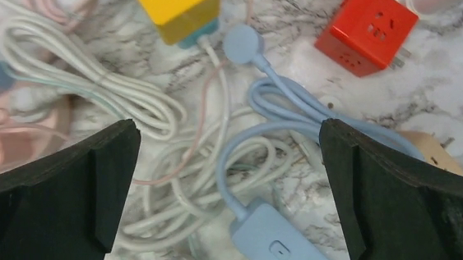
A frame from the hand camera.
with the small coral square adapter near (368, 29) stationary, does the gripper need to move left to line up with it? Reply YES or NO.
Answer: NO
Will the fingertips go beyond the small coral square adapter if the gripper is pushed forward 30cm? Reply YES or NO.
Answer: YES
